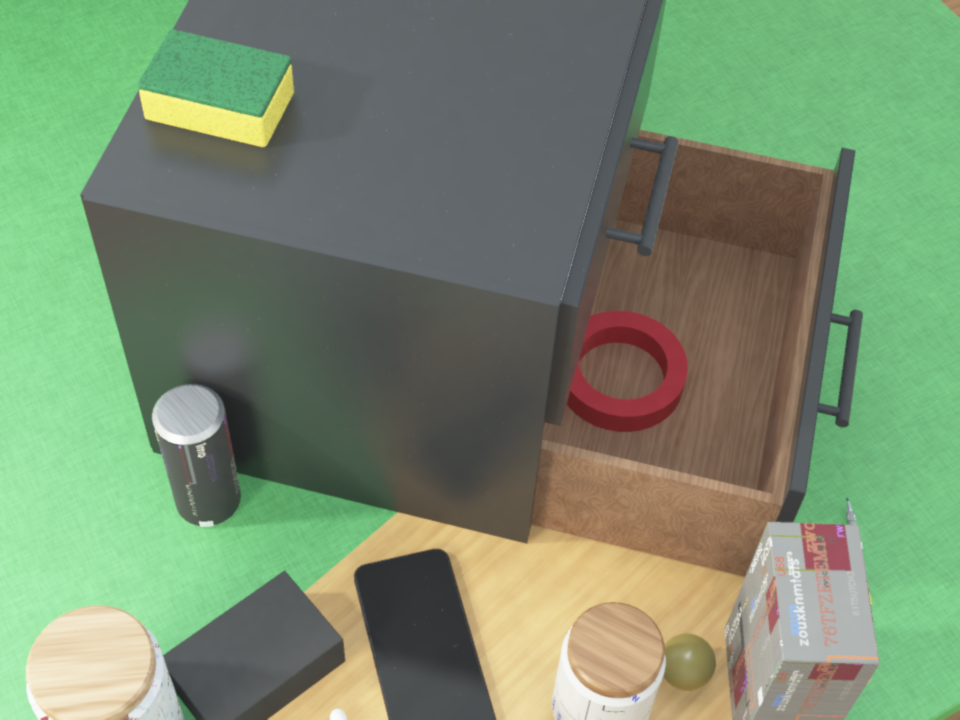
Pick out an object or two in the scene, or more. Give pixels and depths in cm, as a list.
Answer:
- jar [99,669]: 95.1 cm
- sponge [217,87]: 97.2 cm

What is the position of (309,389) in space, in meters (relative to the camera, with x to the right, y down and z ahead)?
(-0.125, 0.022, 1.072)

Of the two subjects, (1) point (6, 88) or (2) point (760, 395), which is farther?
(1) point (6, 88)

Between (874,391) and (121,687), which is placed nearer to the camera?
(121,687)

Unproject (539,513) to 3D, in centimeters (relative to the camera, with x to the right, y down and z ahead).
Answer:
(4.7, 12.2, 115.9)

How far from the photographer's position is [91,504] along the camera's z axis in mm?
1183

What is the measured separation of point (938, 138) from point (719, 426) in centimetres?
43.8

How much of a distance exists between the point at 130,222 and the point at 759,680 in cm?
52.8

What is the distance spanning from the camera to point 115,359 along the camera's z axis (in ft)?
4.16

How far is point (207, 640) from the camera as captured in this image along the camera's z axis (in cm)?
107.3

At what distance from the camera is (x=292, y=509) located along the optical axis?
3.895ft

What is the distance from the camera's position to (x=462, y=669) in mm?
1103

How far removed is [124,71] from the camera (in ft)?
4.82

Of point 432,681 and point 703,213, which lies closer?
point 432,681

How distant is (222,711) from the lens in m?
1.04

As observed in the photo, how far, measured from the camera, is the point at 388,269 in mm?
932

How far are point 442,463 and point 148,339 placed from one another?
238 mm

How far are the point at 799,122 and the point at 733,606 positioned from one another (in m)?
0.57
